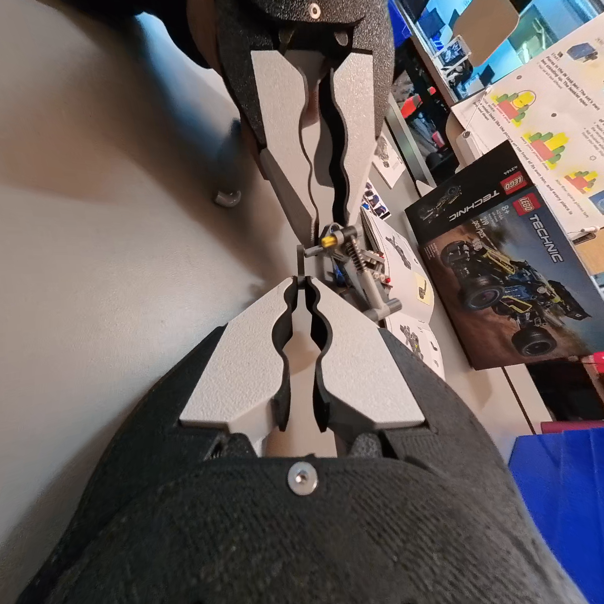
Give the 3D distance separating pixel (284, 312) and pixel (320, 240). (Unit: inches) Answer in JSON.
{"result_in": 2.7}
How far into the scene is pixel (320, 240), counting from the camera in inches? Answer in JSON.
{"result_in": 6.0}
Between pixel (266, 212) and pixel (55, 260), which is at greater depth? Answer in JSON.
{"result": "pixel (266, 212)"}
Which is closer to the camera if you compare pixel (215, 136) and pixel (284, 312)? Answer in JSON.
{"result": "pixel (284, 312)"}
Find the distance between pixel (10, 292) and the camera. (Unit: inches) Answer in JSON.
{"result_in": 3.7}
